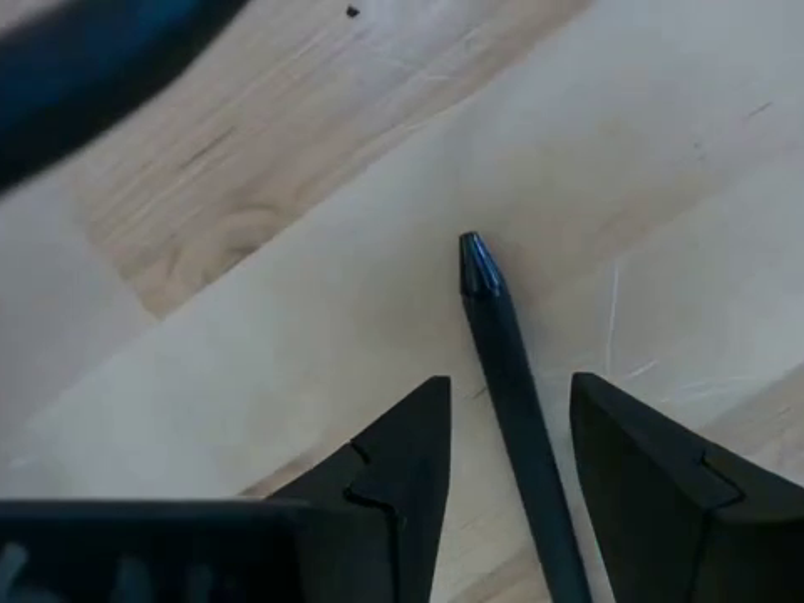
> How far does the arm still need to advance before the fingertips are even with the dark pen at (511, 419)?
around 7 millimetres
